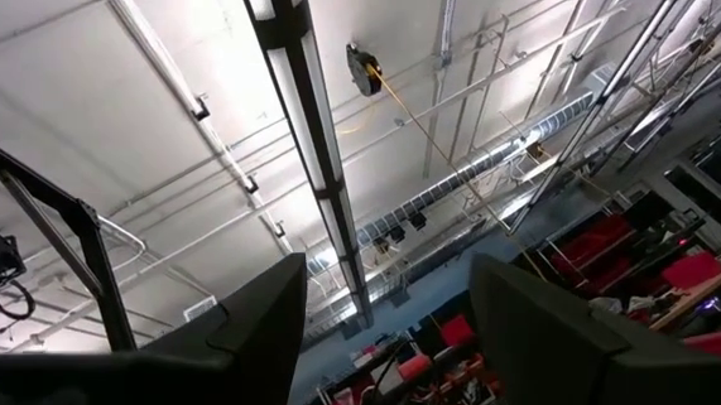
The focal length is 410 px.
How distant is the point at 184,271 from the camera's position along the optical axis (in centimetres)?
372.3

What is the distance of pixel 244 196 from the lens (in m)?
3.382

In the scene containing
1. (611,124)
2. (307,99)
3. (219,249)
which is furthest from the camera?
(611,124)

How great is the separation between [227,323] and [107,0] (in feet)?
7.309

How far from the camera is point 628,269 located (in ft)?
14.389

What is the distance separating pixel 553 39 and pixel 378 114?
6.394 feet

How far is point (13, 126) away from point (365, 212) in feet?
10.796

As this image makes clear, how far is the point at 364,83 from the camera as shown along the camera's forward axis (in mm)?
2781

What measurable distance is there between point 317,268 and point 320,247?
0.835 feet

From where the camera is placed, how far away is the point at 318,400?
440.5 centimetres

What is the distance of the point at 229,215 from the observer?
3469mm

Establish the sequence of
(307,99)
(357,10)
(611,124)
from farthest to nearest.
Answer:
(611,124) → (357,10) → (307,99)

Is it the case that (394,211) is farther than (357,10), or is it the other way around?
(394,211)

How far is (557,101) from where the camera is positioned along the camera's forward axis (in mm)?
5012

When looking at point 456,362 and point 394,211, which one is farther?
point 394,211

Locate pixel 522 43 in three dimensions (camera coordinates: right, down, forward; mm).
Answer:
(1513, -1492, 3838)

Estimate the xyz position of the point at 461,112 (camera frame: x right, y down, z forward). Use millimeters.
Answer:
(1023, -911, 4167)

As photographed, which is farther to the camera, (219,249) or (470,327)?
(219,249)

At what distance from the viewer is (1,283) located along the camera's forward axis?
2351 mm

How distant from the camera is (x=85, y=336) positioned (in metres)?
3.590

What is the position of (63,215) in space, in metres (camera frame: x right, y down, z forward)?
(-0.656, 0.028, 0.872)

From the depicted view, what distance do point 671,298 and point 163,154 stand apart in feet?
10.438

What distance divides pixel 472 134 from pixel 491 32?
1332 millimetres
